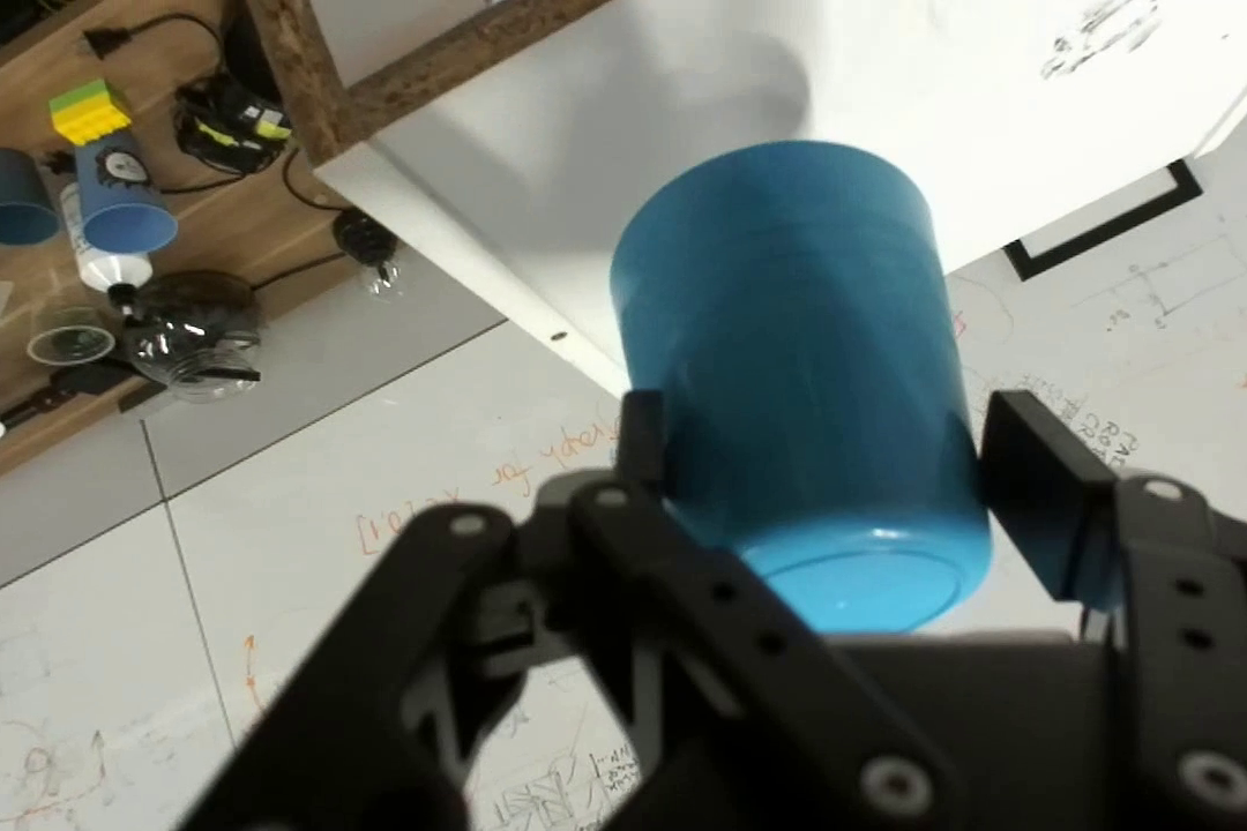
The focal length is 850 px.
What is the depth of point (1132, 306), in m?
1.198
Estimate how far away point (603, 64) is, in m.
0.196
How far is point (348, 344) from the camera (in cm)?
143.0
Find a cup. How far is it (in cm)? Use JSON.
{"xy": [16, 221], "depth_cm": 92.7}
